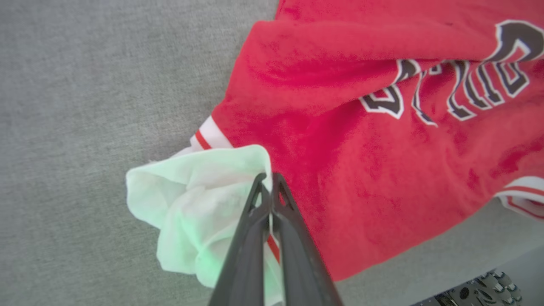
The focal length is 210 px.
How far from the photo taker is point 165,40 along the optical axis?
0.131 metres

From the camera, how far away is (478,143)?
0.151 metres

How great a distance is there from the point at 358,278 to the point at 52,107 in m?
0.235

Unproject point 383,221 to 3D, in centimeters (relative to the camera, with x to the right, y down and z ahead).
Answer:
(7.6, 5.1, 14.1)

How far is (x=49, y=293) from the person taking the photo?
11.9 centimetres

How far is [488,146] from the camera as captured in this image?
0.495 ft

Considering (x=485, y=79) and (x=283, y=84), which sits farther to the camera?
(x=485, y=79)

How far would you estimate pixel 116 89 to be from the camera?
12.5 centimetres

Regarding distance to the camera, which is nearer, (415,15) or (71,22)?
(71,22)

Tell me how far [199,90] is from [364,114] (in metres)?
0.107

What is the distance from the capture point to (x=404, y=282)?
0.532ft

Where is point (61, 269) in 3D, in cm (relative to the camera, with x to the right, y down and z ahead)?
(-12.7, 7.5, 11.9)

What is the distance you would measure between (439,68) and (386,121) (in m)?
0.065

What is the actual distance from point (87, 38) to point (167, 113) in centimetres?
7.0

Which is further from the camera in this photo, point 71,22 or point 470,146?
point 470,146

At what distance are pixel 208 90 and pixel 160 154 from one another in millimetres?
49

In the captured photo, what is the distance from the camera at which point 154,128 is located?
127 millimetres

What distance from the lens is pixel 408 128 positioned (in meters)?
0.144

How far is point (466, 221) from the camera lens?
0.549ft

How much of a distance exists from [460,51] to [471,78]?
0.030 meters

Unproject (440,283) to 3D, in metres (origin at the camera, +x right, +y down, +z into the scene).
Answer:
(0.143, 0.116, 0.169)
